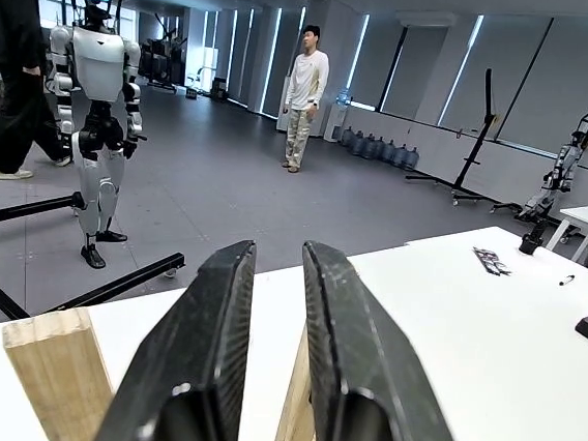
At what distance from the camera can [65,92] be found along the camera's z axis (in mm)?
1230

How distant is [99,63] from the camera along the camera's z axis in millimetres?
1235

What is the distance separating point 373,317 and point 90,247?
185.0 centimetres

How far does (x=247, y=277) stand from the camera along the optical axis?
0.080 m

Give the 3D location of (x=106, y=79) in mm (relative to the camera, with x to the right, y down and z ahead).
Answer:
(-756, -567, 1277)

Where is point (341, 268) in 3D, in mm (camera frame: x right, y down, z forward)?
(11, 11, 73)

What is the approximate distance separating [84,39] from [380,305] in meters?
1.527

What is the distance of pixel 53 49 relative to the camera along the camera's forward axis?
1155mm

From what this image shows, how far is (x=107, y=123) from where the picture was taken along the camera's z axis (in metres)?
1.351

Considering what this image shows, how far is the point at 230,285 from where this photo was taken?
0.068 meters

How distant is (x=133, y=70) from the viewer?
1.370m

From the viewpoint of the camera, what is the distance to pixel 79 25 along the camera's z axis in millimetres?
1163

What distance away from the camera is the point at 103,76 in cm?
126.4

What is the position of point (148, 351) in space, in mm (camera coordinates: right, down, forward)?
(-27, 25, 58)
